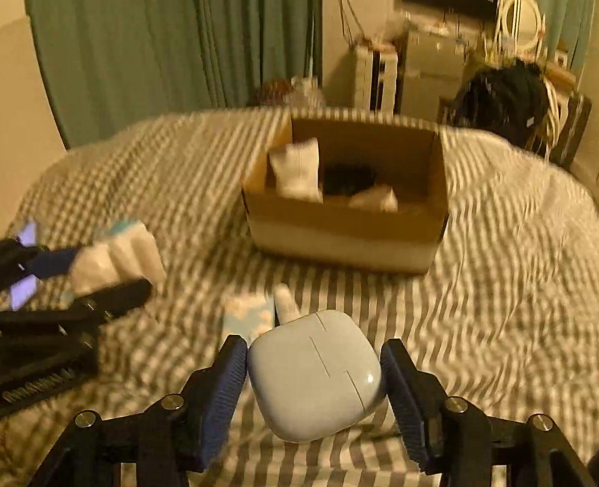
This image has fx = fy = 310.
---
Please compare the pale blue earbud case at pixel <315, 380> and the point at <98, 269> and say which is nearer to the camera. pale blue earbud case at pixel <315, 380>
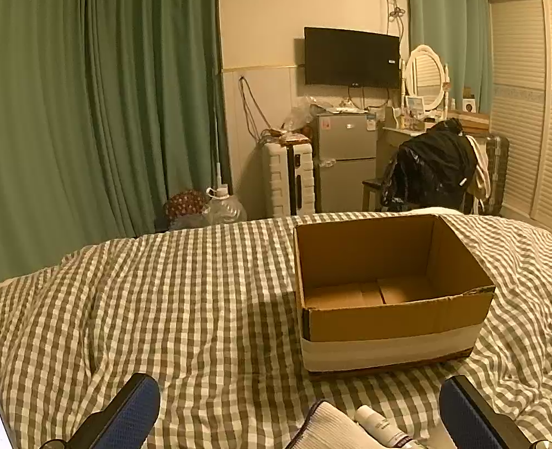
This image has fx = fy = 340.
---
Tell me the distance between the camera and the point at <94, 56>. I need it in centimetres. 191.1
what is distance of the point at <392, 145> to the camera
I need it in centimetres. 229.7
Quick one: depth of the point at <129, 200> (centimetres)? 237.2
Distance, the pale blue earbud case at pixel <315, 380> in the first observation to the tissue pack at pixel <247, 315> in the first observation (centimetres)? 21.6
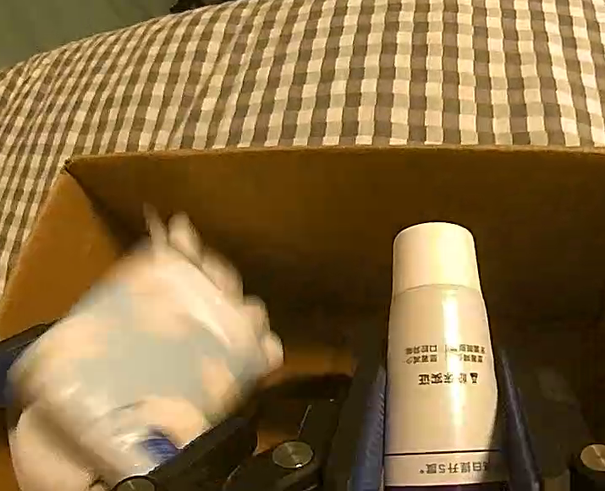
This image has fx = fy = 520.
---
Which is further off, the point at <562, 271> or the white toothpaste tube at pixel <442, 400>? point at <562, 271>
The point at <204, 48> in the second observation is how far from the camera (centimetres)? 218.8
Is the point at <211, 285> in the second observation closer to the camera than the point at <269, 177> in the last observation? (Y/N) N
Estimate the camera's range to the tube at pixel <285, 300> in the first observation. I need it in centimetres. 32.7
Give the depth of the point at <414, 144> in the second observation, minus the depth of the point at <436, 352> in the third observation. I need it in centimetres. 138.3
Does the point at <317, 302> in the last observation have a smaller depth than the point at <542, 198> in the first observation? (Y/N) Y
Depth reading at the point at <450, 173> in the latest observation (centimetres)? 13.8
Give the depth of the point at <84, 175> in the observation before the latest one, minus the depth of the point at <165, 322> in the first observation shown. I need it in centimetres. 156.4
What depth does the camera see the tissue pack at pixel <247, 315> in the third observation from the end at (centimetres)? 30.6
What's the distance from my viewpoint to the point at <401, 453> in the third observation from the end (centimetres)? 18.1
